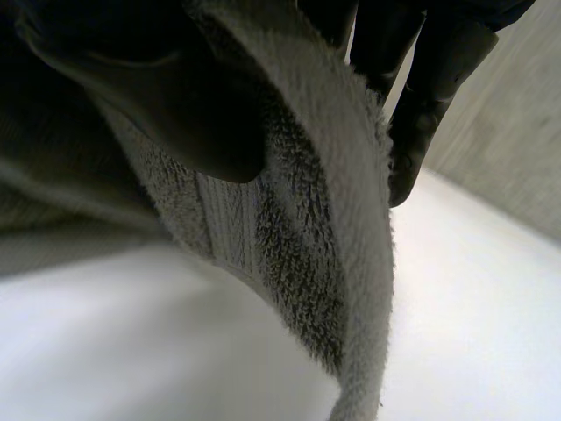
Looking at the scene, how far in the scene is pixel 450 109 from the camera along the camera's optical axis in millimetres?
605

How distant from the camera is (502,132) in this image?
0.559 m

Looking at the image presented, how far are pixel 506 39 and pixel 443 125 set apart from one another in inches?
6.11

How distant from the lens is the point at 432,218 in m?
0.400

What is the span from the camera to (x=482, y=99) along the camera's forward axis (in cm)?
57.2

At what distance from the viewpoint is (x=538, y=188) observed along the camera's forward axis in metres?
0.536

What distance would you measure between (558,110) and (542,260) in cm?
23.9

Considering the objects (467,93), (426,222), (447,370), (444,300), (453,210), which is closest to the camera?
(447,370)

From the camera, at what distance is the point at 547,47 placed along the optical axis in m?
0.510

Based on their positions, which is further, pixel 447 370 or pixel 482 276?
pixel 482 276

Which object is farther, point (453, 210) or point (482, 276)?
point (453, 210)

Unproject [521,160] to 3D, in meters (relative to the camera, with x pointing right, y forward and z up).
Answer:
(0.391, 0.546, 0.075)

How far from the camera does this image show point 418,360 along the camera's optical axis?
0.212 metres

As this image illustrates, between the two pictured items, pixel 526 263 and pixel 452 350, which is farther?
pixel 526 263

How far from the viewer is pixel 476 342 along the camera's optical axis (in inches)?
9.39

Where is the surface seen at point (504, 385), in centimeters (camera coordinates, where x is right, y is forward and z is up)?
(14.2, 21.4, -11.1)

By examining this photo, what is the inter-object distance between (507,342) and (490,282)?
0.077 metres

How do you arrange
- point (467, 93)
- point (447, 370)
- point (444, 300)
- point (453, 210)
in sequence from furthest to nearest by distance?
point (467, 93) > point (453, 210) > point (444, 300) > point (447, 370)

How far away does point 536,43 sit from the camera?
51.8 cm

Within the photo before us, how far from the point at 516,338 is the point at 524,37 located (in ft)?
1.619

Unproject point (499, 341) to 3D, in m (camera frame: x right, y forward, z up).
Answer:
(0.160, 0.246, -0.096)

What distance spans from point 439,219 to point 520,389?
224 millimetres

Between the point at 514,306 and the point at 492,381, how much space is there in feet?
0.353
